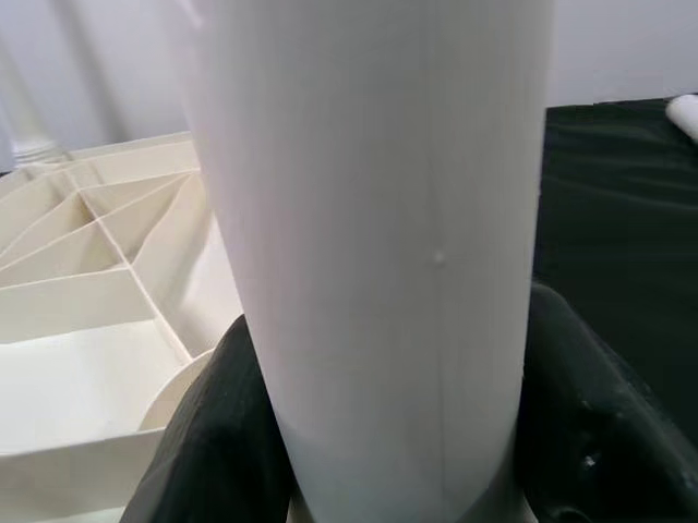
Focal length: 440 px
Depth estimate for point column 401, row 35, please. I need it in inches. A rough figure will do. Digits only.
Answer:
2
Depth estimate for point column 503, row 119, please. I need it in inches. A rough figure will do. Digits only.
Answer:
2
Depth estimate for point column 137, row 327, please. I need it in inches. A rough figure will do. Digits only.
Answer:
10
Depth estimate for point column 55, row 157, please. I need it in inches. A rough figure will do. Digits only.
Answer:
20
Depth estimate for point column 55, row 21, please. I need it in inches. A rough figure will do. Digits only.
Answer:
21
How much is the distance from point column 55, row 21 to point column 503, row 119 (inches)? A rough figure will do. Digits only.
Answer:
26
